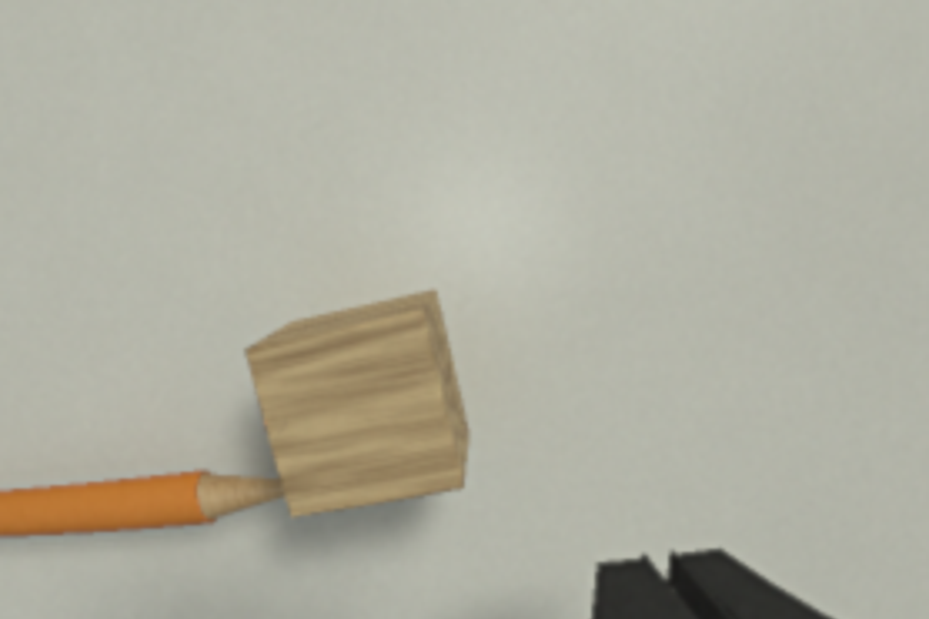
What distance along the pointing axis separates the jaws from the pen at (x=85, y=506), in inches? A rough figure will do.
2 in.
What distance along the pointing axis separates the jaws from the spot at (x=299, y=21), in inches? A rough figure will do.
2 in.
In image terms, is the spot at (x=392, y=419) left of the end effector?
Yes.
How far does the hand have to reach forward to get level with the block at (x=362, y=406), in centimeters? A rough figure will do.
Roughly 2 cm.
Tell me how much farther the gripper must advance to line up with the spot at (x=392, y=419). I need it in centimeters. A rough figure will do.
Approximately 2 cm.
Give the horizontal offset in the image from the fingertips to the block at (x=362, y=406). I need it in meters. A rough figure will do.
0.04 m left, approximately.
